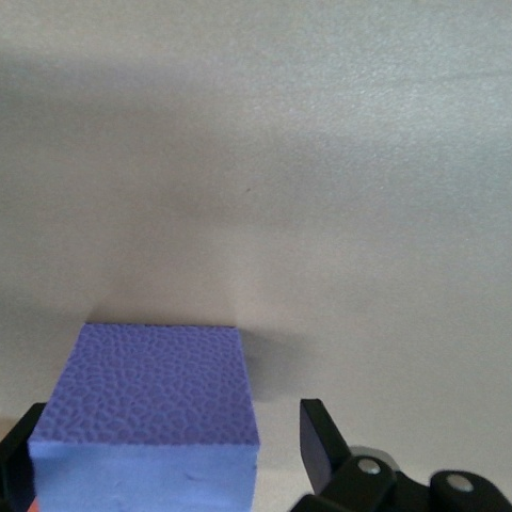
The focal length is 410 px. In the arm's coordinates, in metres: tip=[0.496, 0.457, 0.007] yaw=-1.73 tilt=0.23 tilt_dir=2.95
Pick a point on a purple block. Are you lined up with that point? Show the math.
Purple block: pixel (150, 405)
Going straight down, the gripper lands at: (180, 394)
Error right in the picture: about -0.005 m
Error up in the picture: about 0.032 m (as if seen from straight overhead; perspective puts the point's pixel below the landing spot)
Picture right, in the arm's axes = (cos(yaw), sin(yaw)) = (cos(-1.73), sin(-1.73)) = (-0.159, -0.987)
Picture up, in the arm's axes = (-sin(yaw), cos(yaw)) = (0.987, -0.159)
Move = error right * picture right + error up * picture up = -0.005 * (-0.159, -0.987) + 0.032 * (0.987, -0.159) = (0.032, 0.000) m
New position = tip + move = (0.496, 0.457) + (0.032, 0.000) = (0.528, 0.457) m
Length of the move = sqrt(0.032^2 + 0.000^2) = 0.032 m
Lined up (within 0.02 m)? 0.032 >= 0.02, so no
